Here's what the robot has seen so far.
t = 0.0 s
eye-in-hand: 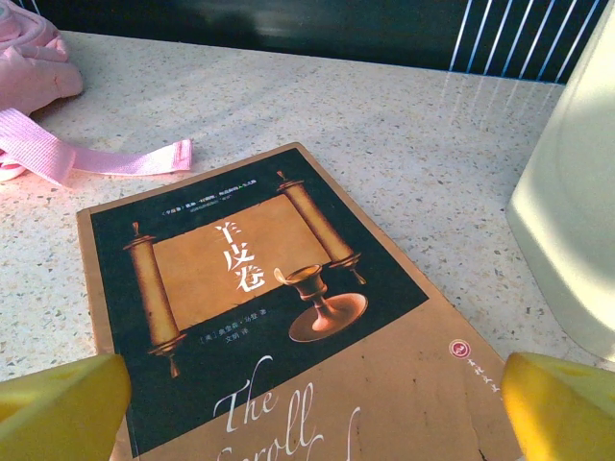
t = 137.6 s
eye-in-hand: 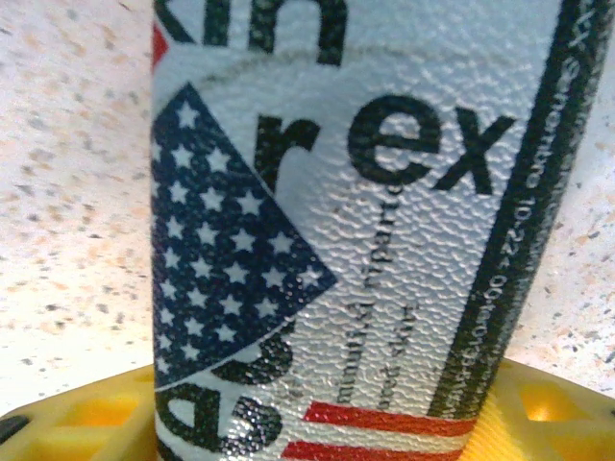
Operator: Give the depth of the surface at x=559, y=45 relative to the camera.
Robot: In camera coordinates, the surface at x=559, y=45 has a depth of 4.6 centimeters.
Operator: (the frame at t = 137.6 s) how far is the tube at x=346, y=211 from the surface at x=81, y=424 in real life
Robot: distance from the surface at x=81, y=424 to the tube at x=346, y=211 is roughly 6.3 centimeters
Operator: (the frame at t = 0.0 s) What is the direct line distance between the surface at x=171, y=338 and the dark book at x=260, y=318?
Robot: The real-world distance between the surface at x=171, y=338 and the dark book at x=260, y=318 is approximately 4.0 centimeters.
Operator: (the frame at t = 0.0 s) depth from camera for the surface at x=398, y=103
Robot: Looking through the camera, the surface at x=398, y=103 is about 33.9 centimeters away.
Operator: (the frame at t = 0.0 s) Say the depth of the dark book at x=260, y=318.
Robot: Seen from the camera, the dark book at x=260, y=318 lies at a depth of 17.2 centimeters.
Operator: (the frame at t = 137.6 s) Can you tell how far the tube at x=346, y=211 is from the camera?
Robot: The camera is separated from the tube at x=346, y=211 by 5.2 centimeters.
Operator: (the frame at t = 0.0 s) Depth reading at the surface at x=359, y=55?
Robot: In camera coordinates, the surface at x=359, y=55 has a depth of 42.4 centimeters.
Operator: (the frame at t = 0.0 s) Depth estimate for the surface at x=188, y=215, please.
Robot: The surface at x=188, y=215 is at a depth of 21.8 centimeters.
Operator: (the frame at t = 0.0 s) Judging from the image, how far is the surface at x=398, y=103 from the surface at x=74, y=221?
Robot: Straight-line distance, the surface at x=398, y=103 to the surface at x=74, y=221: 27.4 centimeters.
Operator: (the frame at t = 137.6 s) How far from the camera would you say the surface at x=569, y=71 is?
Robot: From the lens, the surface at x=569, y=71 is about 4.7 centimeters away.
